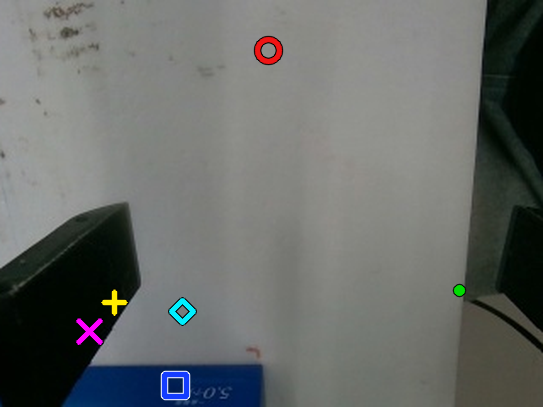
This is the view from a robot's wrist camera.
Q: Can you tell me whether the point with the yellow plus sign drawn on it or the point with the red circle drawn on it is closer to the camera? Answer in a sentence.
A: Depth-wise, of the point with the yellow plus sign drawn on it and the point with the red circle drawn on it, the nearer is the point with the yellow plus sign drawn on it.
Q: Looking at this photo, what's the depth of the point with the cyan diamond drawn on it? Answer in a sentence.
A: The image puts the point with the cyan diamond drawn on it at a depth of 10.0 in.
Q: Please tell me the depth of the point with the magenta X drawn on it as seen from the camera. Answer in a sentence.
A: From the lens, the point with the magenta X drawn on it is about 3.0 in away.
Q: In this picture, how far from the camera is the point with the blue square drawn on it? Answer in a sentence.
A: The point with the blue square drawn on it is at a depth of 9.6 in.
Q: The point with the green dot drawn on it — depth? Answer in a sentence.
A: In this image, the depth of the point with the green dot drawn on it is roughly 9.7 in.
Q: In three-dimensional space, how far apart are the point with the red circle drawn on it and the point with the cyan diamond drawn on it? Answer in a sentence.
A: The distance from the point with the red circle drawn on it to the point with the cyan diamond drawn on it is 7.0 in.
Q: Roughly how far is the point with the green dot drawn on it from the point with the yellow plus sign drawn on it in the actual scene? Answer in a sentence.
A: Straight-line distance, the point with the green dot drawn on it to the point with the yellow plus sign drawn on it: 9.2 in.
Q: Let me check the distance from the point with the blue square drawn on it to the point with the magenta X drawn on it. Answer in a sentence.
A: distance from the point with the blue square drawn on it to the point with the magenta X drawn on it is roughly 7.6 in
